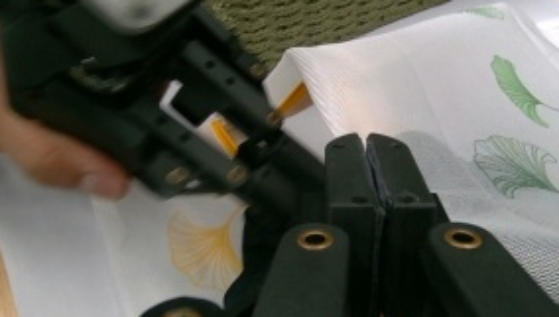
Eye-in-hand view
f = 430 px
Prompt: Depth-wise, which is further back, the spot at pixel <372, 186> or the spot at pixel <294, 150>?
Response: The spot at pixel <294, 150>

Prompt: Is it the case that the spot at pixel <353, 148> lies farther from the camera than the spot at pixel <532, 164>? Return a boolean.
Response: False

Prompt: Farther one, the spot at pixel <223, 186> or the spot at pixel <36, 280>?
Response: The spot at pixel <36, 280>

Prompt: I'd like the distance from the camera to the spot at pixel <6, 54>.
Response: 14.1cm

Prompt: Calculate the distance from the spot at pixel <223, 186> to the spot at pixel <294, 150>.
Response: 3.5cm

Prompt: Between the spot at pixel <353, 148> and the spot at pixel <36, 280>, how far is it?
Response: 19.5cm

